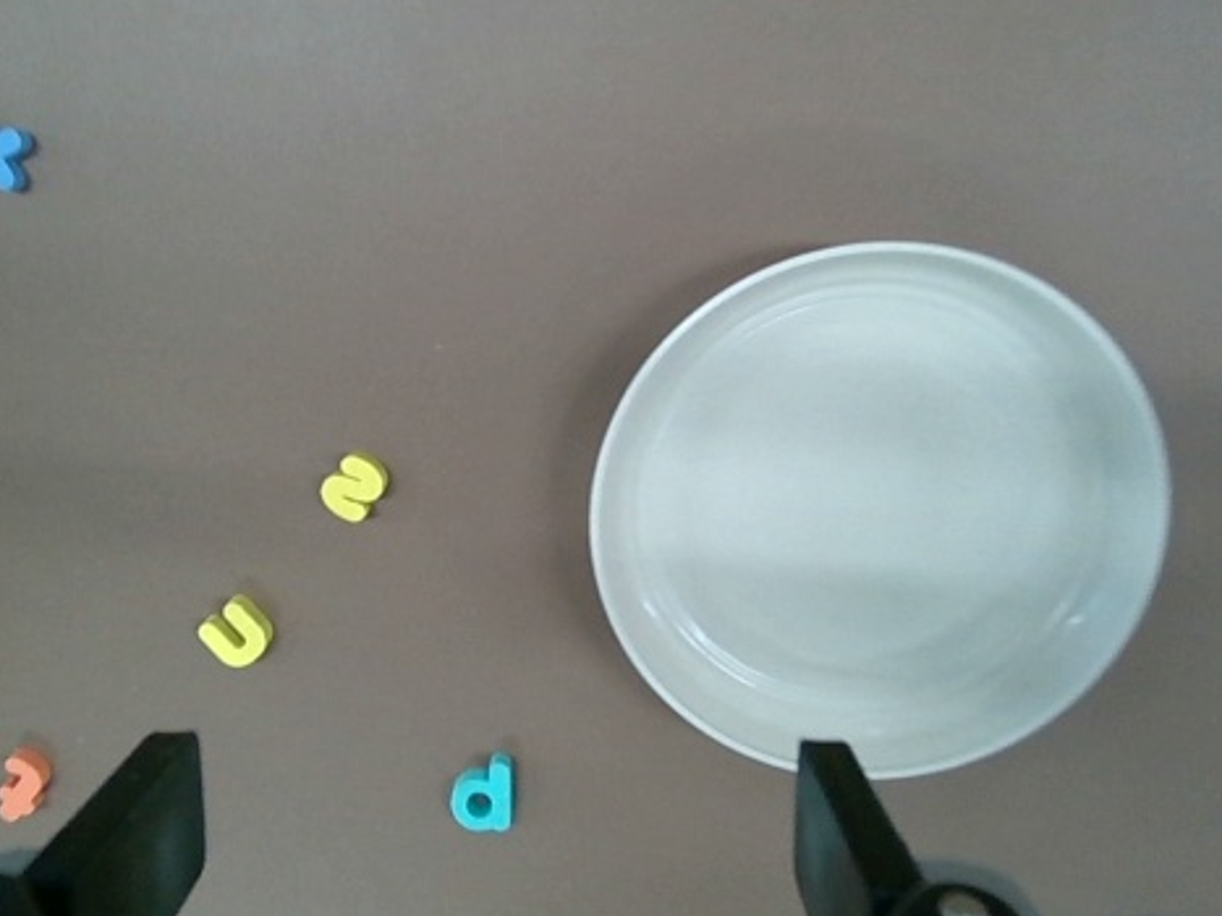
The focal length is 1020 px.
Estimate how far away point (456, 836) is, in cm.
42.4
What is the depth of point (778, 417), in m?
0.368
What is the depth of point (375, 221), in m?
0.367
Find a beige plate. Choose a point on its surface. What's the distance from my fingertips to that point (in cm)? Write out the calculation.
Where the fingertips would meet: pixel (507, 762), depth ≈ 16.4 cm
Beige plate: pixel (885, 503), depth ≈ 37.4 cm
Forward = object depth - fingertip depth = 37.4 - 16.4 = 21.0 cm
Right of the fingertips ≈ 12.6 cm
Down from the fingertips ≈ -1.9 cm
Distance = sqrt(forward^2 + right^2 + down^2) = sqrt(21.0^2 + 12.6^2 + (-1.9)^2) = 24.6 cm
